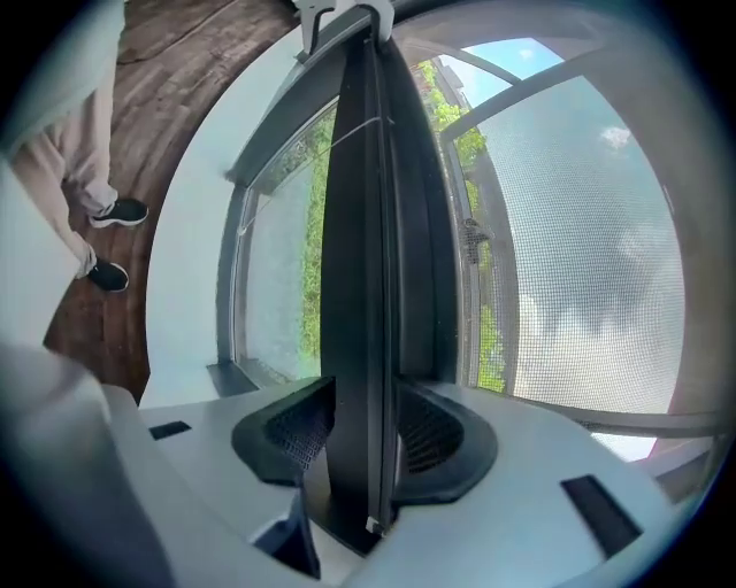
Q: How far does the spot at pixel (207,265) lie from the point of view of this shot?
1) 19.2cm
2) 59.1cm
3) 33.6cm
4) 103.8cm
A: 2)
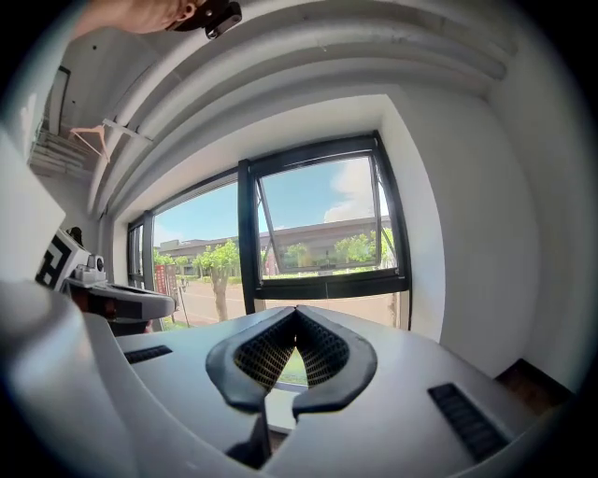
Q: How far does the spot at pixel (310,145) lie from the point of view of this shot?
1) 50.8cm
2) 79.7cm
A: 2)
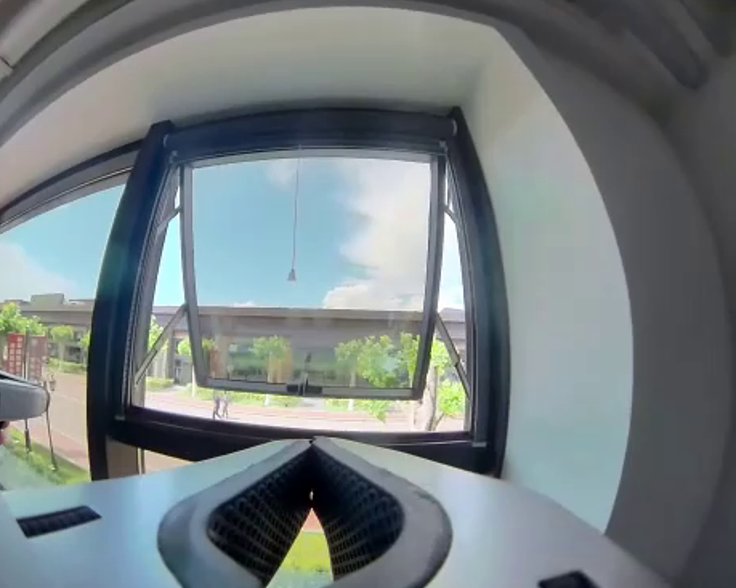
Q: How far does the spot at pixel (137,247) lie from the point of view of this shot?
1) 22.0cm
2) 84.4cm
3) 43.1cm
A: 3)
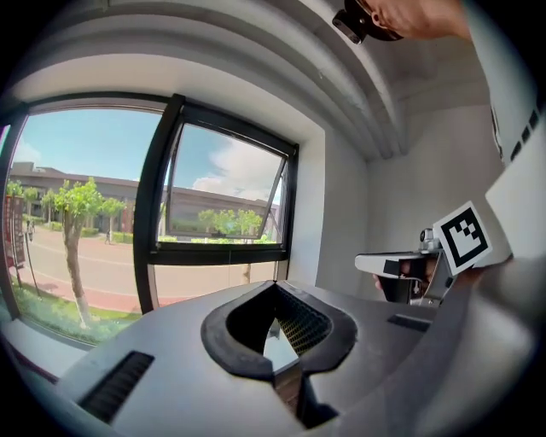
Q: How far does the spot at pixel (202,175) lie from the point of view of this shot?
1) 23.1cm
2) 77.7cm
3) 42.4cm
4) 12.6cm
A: 2)
